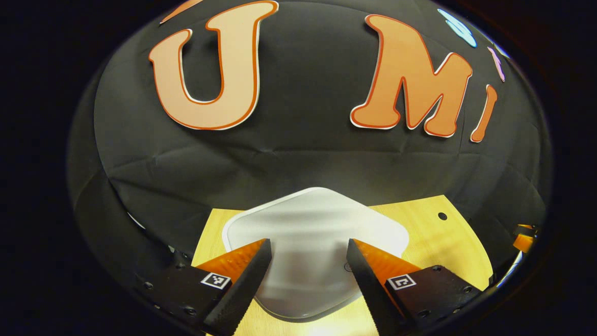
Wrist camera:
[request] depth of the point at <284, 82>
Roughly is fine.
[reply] 28 cm.
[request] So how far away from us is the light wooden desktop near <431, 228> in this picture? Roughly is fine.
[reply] 50 cm.
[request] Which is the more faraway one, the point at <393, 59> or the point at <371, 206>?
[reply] The point at <371, 206>.
